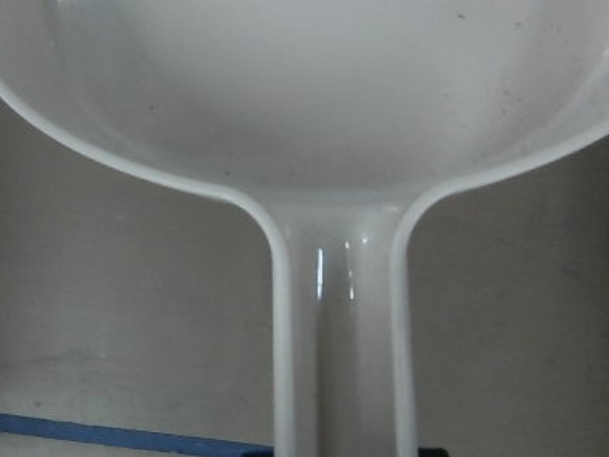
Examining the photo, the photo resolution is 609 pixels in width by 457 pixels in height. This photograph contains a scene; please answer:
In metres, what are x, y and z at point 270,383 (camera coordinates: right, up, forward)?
(-0.018, -0.081, 0.375)

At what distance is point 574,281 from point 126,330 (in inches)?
9.13

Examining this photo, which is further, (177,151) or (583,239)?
(583,239)

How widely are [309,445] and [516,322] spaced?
24.1 centimetres

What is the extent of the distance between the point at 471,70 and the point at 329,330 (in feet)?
0.380

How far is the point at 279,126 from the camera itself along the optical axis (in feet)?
0.765

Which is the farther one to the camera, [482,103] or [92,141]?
[482,103]

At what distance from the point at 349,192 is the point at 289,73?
0.068m

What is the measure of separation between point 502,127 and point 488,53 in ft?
0.087

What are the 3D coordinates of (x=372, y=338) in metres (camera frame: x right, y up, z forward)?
(0.015, -0.025, 0.161)

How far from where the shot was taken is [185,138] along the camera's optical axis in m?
0.231

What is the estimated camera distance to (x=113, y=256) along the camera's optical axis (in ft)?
1.243

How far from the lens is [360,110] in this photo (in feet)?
0.769

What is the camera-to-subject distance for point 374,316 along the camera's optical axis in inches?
6.40

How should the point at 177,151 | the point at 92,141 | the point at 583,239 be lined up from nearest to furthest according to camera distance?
1. the point at 92,141
2. the point at 177,151
3. the point at 583,239

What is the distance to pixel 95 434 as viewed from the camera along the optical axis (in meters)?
0.377

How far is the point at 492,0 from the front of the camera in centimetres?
23.8

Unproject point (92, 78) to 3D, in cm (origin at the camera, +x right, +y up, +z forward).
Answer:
(-6.8, 4.8, 22.9)

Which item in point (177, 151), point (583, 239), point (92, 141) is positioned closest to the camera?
point (92, 141)

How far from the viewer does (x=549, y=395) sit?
0.367 meters

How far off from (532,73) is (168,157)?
0.388 ft

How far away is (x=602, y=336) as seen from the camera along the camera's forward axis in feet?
1.201
